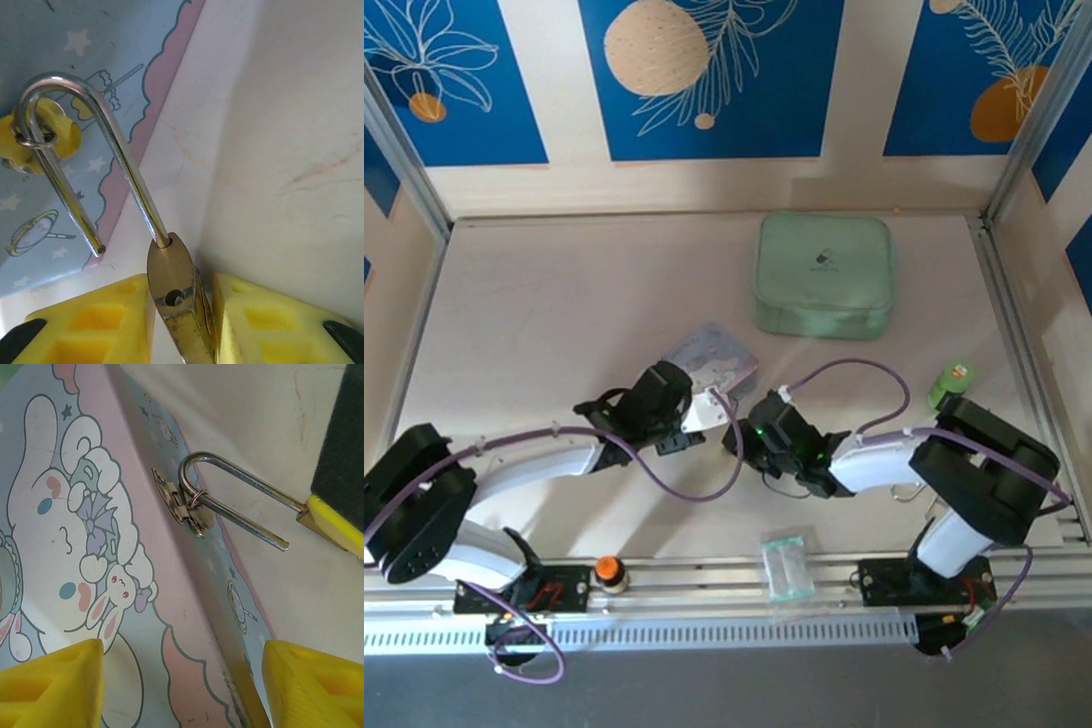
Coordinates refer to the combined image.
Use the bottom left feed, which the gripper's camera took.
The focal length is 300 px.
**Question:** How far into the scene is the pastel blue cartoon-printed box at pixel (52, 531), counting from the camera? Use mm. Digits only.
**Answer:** 103

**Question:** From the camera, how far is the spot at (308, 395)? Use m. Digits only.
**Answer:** 0.141

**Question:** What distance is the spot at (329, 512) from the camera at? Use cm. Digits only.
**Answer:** 7.9

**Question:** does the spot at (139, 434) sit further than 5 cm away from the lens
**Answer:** yes

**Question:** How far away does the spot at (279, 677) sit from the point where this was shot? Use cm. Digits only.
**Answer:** 7.9

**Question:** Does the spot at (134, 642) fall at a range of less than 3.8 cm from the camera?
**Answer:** no

